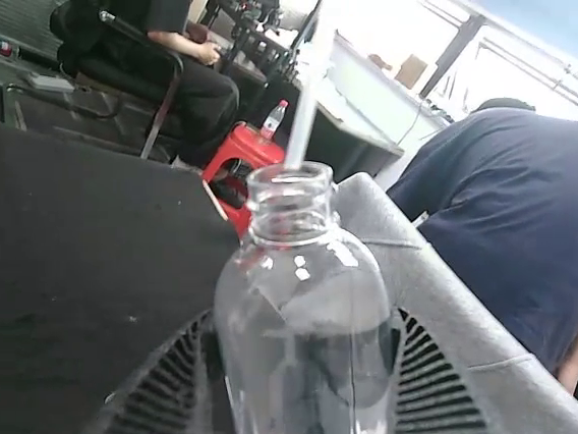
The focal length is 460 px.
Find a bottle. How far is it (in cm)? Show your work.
Position in the image: (273, 121)
Edges: (263, 137), (285, 100)
Apparent size = sqrt((285 - 263)**2 + (137 - 100)**2) = 43 px
Real size ~ 13.9 cm
Depth = focal length * real size / apparent size = 460 * 13.9 / 43 = 148.7 cm
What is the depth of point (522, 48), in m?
2.382
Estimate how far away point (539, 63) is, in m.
2.337
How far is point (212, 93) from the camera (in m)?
1.400
